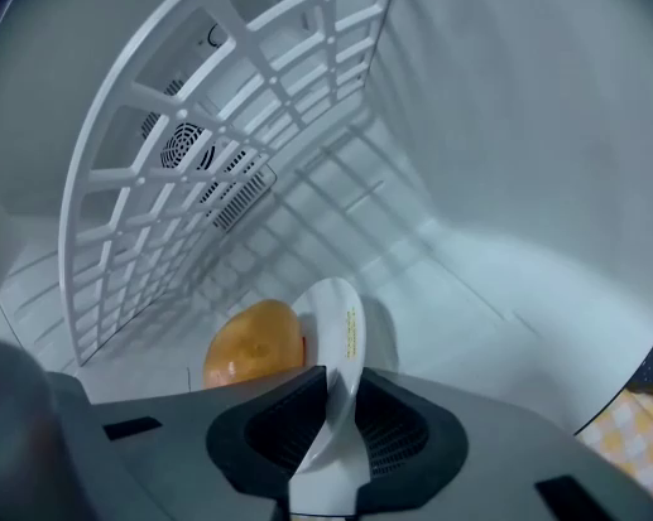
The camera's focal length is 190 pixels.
Prompt: Which of the point at (279, 146) and the round orange food @ (250, 343) is at the greater distance from the camera?
Response: The point at (279, 146).

Prompt: How far is the point at (446, 186) from me, looking through this camera?
Response: Approximately 0.152 meters.

Prompt: Camera distance of the point at (436, 250)?
Response: Approximately 0.170 meters.

Prompt: Which sits further from the lens, the point at (464, 290) or the point at (500, 303)?
Response: The point at (464, 290).

Prompt: depth from camera for the point at (441, 167)
Response: Approximately 0.140 meters.

Prompt: I'd like the distance from the camera to the point at (465, 323).
Response: Approximately 0.093 meters.

Prompt: Roughly how far is the point at (441, 167) from the round orange food @ (250, 343) in the actual scene?
Response: Approximately 0.201 meters.

Prompt: how far is it the point at (465, 323) to the point at (446, 186)
Response: Approximately 0.125 meters.

